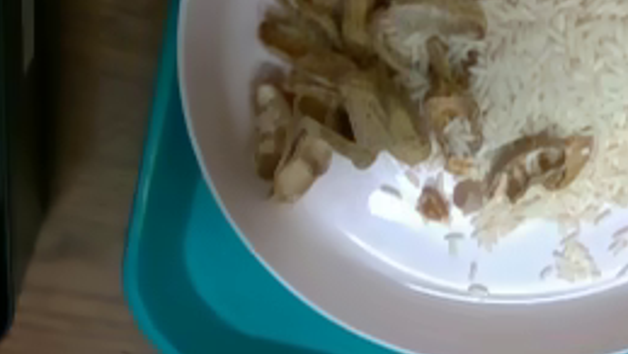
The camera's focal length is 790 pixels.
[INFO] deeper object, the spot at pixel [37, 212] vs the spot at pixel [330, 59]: the spot at pixel [37, 212]
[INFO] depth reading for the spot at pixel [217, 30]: 20.5 centimetres
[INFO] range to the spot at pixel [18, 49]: 20.1 centimetres
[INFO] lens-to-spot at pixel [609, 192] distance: 22.4 centimetres
